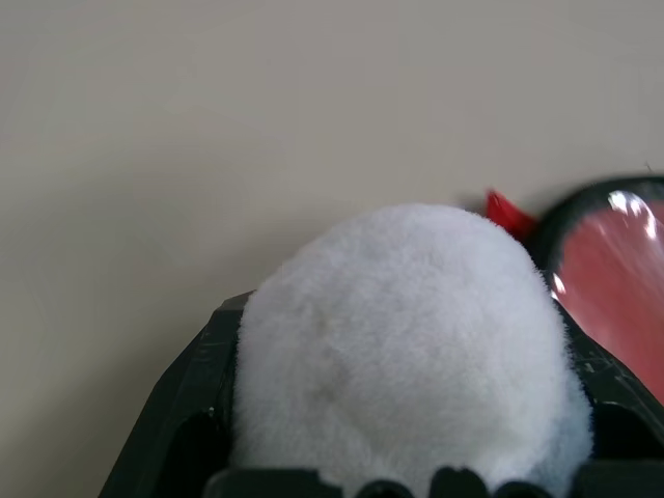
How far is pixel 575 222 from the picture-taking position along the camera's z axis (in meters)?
0.156

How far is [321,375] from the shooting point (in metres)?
0.060

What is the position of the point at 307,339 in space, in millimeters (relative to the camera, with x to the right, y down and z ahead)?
(-4, 14, 63)

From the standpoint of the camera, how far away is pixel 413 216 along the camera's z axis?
0.240ft

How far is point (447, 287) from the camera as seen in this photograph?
2.48 inches

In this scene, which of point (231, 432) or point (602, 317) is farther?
point (602, 317)

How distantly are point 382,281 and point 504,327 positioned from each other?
20mm

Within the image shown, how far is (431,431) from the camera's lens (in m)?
0.056

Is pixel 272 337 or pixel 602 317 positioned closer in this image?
pixel 272 337

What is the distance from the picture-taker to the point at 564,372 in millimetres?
64

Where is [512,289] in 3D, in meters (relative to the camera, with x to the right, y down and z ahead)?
(0.029, 0.006, 0.066)

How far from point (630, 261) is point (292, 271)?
151mm

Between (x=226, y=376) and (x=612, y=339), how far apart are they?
0.457 ft

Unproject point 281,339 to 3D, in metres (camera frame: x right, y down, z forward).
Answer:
(-0.008, 0.014, 0.065)

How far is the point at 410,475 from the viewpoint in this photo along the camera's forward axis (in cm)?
5.4

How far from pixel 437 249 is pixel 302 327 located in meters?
0.025

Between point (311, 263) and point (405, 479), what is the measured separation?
0.036m

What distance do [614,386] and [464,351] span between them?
26 mm

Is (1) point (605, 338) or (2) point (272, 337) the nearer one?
(2) point (272, 337)

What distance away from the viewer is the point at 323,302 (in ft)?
0.211

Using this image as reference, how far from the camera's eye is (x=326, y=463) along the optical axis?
56 millimetres
